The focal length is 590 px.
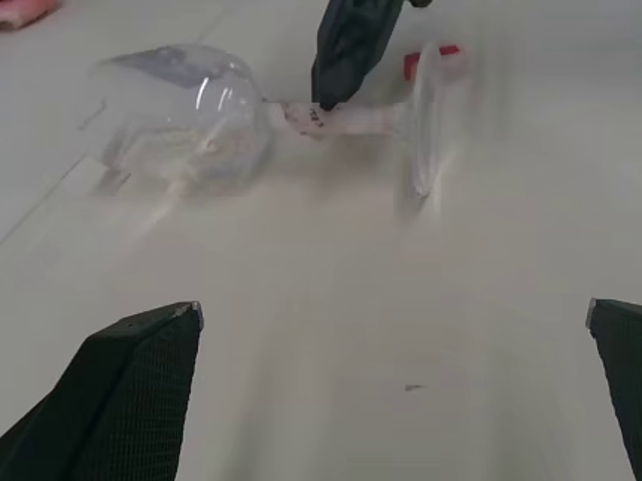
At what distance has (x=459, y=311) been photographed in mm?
215

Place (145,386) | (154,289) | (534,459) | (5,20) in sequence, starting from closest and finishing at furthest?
(145,386) → (534,459) → (154,289) → (5,20)

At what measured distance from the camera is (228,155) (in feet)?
0.935

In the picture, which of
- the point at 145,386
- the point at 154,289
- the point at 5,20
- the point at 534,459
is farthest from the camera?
the point at 5,20

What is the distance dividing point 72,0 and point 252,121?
48.4cm

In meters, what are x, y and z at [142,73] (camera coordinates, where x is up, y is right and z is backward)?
(0.080, -0.086, -0.291)

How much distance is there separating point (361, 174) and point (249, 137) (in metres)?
0.057

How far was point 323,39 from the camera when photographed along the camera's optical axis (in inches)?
10.34

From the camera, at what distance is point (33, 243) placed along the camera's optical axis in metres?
0.303

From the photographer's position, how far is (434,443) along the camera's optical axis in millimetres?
179

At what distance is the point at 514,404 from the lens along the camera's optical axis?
0.182 meters

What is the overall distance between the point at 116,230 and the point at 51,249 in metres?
0.034

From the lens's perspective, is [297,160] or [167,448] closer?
[167,448]

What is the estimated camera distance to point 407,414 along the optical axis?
0.189 m

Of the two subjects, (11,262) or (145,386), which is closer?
(145,386)

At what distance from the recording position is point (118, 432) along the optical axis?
0.068 meters

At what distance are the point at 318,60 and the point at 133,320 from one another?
20.4 cm

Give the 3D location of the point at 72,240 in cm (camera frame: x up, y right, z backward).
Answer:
(0.0, -12.4, -29.8)

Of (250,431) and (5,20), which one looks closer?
(250,431)

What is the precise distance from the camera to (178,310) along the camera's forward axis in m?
0.097

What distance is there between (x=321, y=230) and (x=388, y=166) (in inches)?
2.03

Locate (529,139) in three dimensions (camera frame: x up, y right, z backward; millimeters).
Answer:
(50, 103, -286)

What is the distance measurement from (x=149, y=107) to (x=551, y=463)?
9.11 inches
